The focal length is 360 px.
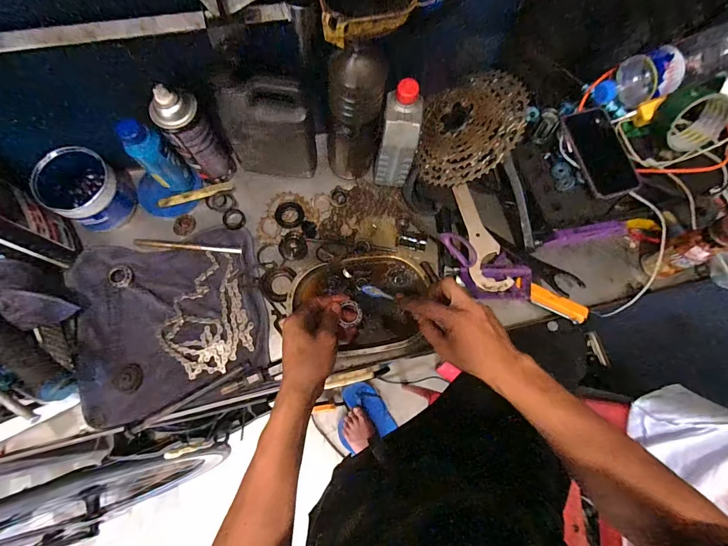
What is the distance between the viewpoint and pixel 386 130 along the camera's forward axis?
51.7cm

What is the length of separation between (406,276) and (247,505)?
1.198 feet

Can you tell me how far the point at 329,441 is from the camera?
1275mm

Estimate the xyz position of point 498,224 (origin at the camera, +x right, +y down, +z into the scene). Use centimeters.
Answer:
(23.9, -8.5, 64.5)

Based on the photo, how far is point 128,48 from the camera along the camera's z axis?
0.424 meters

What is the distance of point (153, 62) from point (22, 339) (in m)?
0.386

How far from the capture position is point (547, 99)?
0.624 m

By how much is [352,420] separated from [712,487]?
3.048 feet

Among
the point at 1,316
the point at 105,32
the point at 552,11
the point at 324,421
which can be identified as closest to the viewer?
the point at 105,32

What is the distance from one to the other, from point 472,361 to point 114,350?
0.509m

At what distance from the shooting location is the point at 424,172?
61.0 centimetres

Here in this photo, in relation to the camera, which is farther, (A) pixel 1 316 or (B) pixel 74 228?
(B) pixel 74 228

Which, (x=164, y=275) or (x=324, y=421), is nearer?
(x=164, y=275)

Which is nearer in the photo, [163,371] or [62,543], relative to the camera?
[163,371]

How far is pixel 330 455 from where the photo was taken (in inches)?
49.82

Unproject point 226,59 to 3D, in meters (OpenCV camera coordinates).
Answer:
(-0.168, -0.260, 0.444)

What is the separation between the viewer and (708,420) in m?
0.640

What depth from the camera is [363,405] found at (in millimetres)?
1293

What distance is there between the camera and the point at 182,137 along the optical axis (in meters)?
0.506

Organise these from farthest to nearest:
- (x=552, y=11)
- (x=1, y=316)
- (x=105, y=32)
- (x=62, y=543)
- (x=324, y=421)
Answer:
(x=324, y=421) → (x=62, y=543) → (x=552, y=11) → (x=1, y=316) → (x=105, y=32)

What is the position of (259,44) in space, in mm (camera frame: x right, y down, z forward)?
(-129, -283, 450)

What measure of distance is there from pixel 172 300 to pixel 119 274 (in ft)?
0.316

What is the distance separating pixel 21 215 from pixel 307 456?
3.569 feet
